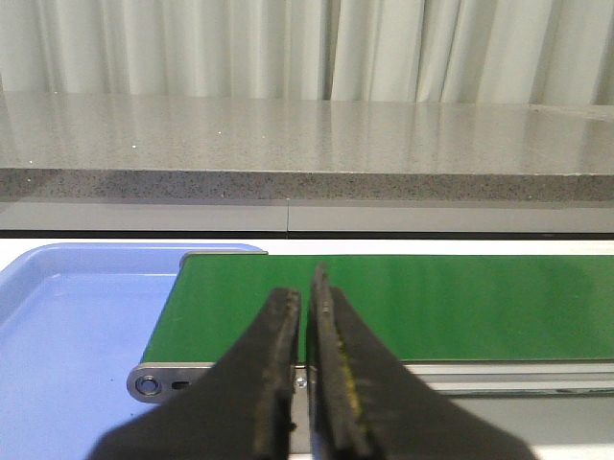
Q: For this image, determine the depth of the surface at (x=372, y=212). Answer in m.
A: 0.623 m
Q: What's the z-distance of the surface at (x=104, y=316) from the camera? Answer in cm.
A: 45.1 cm
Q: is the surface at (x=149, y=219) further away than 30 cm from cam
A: yes
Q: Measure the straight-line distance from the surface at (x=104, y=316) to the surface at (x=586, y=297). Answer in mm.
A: 424 mm
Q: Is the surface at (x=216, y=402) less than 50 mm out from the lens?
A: no
